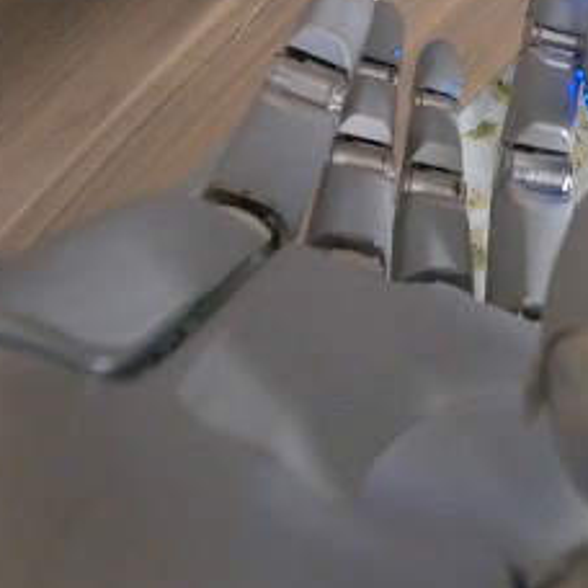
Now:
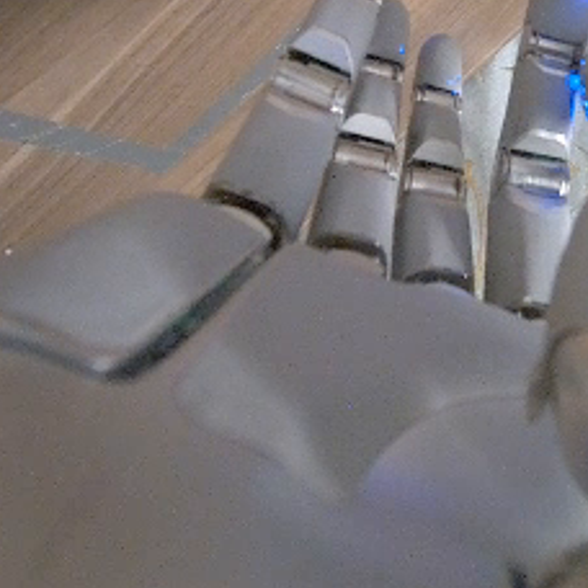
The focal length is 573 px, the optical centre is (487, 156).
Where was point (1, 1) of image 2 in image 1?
out of view
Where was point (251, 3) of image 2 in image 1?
[189, 112]
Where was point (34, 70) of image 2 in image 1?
out of view
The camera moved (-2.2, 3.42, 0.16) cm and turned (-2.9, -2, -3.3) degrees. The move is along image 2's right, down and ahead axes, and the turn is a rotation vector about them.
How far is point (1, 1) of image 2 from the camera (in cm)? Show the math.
Same point in image 1: out of view, so can't triangulate
Estimated depth ~ 25.5 cm
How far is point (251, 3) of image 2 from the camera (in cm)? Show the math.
Same point in image 1: (189, 112)
Lens distortion: small, but non-square pixels can throw off triangulation
Estimated depth ~ 35.1 cm
